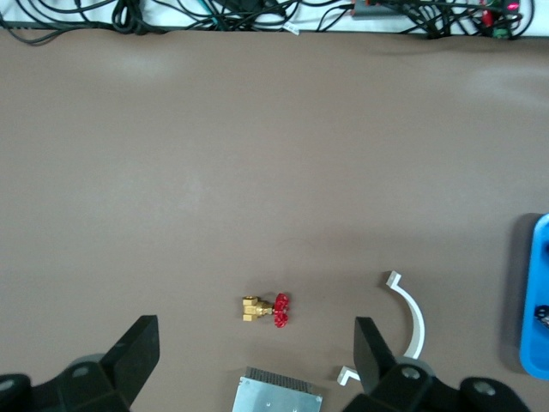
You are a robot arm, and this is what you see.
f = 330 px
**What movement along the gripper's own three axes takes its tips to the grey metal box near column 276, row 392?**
0.9cm to the right / 24.7cm down / 32.2cm forward.

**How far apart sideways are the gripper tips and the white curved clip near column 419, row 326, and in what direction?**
23.3cm to the right.

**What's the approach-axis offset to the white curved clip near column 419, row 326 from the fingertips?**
34.6cm.

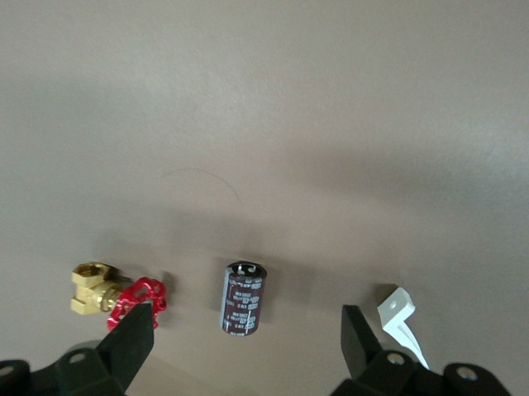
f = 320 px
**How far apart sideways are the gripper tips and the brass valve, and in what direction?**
12.3cm to the left.

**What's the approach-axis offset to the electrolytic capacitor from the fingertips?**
5.8cm.

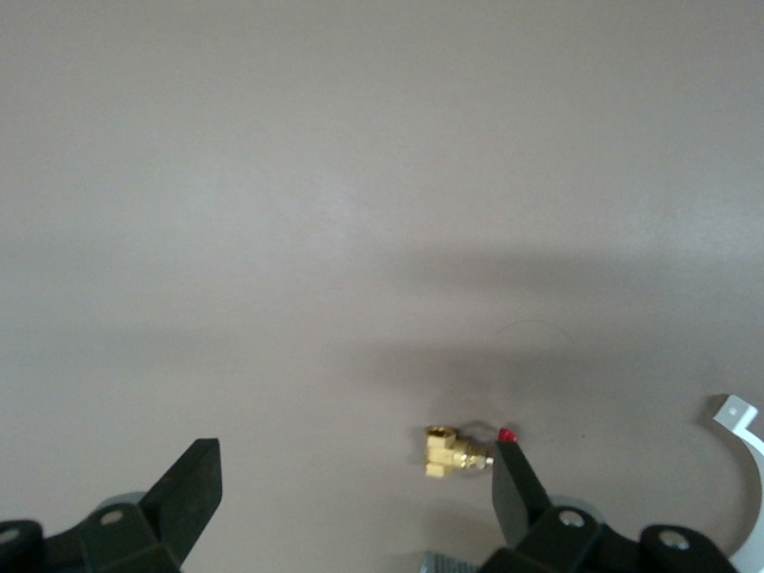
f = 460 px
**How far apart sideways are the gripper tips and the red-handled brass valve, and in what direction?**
6.5cm to the right.

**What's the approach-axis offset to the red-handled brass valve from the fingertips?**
20.2cm.

